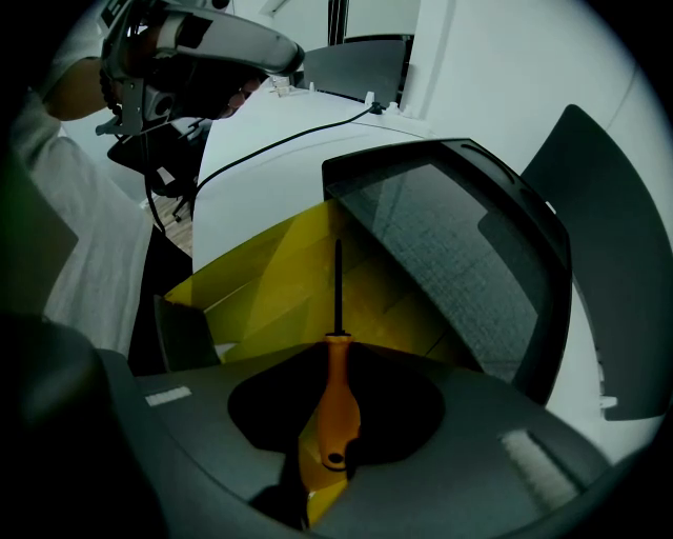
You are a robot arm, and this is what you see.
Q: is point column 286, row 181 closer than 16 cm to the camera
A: no
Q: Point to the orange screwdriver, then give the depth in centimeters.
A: column 337, row 395, 10 cm
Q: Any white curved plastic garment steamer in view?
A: no
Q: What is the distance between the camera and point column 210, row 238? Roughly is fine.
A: Close to 16 cm.
